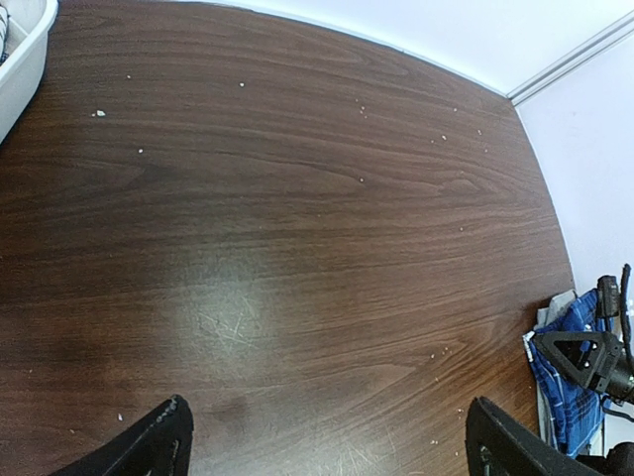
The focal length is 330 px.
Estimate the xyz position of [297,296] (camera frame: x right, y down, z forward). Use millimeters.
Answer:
(-22, 38, 264)

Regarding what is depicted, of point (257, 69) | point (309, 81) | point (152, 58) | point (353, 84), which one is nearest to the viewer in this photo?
point (152, 58)

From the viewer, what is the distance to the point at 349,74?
372 millimetres

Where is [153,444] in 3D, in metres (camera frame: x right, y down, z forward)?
(-0.045, 0.051, 0.069)

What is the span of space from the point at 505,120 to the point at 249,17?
1.670ft

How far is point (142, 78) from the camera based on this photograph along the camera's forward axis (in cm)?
24.6

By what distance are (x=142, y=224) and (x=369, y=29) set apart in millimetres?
437

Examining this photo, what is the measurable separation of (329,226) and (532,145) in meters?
0.58

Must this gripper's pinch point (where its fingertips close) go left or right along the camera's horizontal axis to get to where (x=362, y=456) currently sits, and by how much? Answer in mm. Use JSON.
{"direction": "right", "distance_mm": 30}

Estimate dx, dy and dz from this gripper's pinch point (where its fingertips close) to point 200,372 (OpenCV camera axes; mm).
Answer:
(-89, 34, 119)

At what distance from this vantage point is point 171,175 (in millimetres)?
240

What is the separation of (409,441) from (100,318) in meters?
0.28

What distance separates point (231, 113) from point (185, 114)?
0.04m

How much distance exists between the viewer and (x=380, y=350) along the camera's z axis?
0.28 m

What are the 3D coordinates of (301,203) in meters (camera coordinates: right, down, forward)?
(-0.021, -0.039, 0.289)

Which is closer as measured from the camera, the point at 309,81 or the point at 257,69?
the point at 257,69

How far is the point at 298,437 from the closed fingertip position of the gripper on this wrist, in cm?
16.7

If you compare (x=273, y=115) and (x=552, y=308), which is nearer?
(x=273, y=115)

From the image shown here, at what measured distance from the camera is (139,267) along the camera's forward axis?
0.693 feet

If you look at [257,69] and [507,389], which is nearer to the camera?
[257,69]

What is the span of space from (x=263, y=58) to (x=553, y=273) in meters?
0.56

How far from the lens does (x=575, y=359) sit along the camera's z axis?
29.5 centimetres

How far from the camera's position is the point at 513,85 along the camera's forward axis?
0.61 metres

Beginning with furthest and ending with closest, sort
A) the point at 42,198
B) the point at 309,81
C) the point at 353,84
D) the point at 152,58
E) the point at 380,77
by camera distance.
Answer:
the point at 380,77 → the point at 353,84 → the point at 309,81 → the point at 152,58 → the point at 42,198

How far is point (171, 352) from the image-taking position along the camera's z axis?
206 millimetres

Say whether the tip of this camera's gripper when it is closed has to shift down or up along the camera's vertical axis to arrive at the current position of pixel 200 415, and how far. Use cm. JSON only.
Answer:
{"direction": "down", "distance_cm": 6.4}

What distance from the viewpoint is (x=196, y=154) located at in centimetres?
25.5
